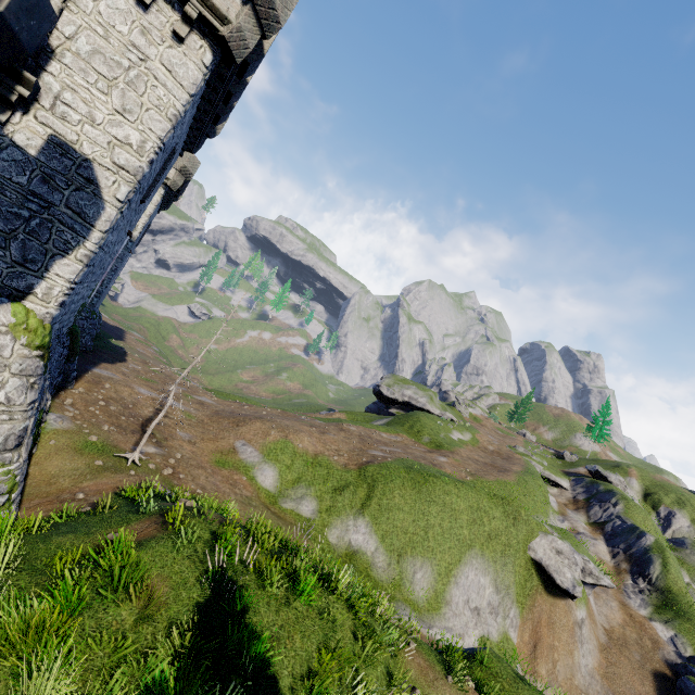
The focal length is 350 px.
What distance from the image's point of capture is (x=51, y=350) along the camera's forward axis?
12016 mm

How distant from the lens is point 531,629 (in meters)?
19.7

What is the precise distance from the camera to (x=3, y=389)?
28.8 feet

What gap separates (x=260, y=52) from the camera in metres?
12.9

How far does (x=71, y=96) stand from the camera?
9180 mm

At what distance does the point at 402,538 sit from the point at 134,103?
2292 centimetres

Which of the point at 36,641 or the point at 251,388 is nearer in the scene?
the point at 36,641

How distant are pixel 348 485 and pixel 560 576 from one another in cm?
1324

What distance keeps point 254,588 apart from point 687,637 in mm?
31056

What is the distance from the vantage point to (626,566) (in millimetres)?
28672

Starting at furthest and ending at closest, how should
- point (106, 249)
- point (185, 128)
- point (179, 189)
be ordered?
point (179, 189), point (185, 128), point (106, 249)

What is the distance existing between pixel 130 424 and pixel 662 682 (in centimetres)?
3285

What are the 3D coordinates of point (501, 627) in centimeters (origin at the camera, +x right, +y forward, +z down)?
(850, 1922, 1547)

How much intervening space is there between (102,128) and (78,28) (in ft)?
7.59

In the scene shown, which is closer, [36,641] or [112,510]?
[36,641]

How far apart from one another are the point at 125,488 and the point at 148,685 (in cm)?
769

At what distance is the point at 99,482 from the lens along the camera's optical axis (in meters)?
12.8

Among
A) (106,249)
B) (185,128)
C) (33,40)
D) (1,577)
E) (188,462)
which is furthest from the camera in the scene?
(188,462)

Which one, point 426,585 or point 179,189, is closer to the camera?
point 426,585

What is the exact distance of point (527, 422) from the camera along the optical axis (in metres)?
76.0

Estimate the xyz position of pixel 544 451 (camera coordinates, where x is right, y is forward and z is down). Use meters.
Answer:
(31.96, 56.34, 16.82)

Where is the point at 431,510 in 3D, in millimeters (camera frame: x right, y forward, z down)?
(5260, 21719, 10215)

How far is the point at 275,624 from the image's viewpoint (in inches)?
299
